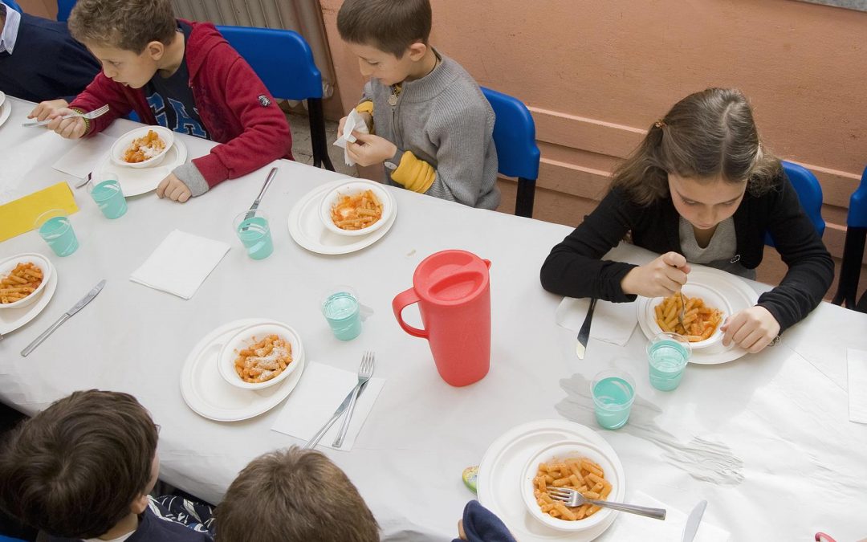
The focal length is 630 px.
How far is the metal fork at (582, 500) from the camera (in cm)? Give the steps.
Edge pixels: (548, 494), (665, 517)
True size ≈ 20.5 cm
Size in pixels = √((665 - 548)² + (517 - 494)²) = 119 px
Distance = focal length · true size / size in pixels = 630 · 20.5 / 119 = 108.5 cm
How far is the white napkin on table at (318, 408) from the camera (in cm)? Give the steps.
Edge pixels: (341, 368), (302, 445)
True size ≈ 18.1 cm
Size in pixels = √((341 - 302)² + (445 - 368)²) = 86 px
Distance = focal length · true size / size in pixels = 630 · 18.1 / 86 = 132.6 cm
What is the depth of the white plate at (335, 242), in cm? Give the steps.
Edge pixels: (288, 217), (396, 217)
True size ≈ 29.4 cm
Size in pixels = 396 - 288 = 108 px
Distance = focal length · true size / size in pixels = 630 · 29.4 / 108 = 171.5 cm
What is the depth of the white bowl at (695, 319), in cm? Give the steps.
Edge pixels: (638, 315), (730, 315)
True size ≈ 20.3 cm
Size in pixels = 730 - 638 = 92 px
Distance = focal length · true size / size in pixels = 630 · 20.3 / 92 = 139.0 cm
